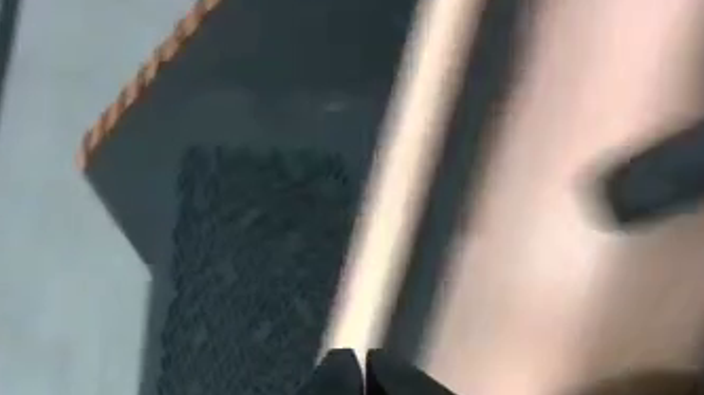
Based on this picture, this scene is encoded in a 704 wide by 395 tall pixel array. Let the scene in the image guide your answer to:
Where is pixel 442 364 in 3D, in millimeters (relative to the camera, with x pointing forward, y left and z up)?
(308, -41, -76)

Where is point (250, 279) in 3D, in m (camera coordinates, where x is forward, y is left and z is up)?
(0.677, 0.103, -0.083)

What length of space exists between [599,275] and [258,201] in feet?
1.41

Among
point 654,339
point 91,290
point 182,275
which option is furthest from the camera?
point 91,290

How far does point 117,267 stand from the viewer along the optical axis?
1400mm

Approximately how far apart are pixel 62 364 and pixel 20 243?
306mm

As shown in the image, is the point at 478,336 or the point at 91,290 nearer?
the point at 478,336

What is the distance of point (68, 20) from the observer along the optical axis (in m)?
1.55

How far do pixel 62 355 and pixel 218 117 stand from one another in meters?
0.99

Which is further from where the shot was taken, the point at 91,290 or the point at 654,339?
the point at 91,290

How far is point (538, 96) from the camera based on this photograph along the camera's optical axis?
0.31 m

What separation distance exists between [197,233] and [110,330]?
0.79 metres

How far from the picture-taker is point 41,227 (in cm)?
150.3

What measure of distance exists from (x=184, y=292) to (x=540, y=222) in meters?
0.50

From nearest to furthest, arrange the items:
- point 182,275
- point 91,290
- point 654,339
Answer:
1. point 654,339
2. point 182,275
3. point 91,290

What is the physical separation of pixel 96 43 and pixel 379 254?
4.490 feet

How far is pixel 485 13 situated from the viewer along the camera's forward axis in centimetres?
32.0

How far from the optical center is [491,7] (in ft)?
1.05

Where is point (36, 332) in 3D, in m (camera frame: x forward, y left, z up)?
(1.472, 0.714, -0.305)

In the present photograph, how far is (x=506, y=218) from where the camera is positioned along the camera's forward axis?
12.09 inches

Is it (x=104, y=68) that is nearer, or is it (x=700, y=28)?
(x=700, y=28)

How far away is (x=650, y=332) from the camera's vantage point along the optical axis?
0.27 m

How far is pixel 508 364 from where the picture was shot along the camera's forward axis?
298mm
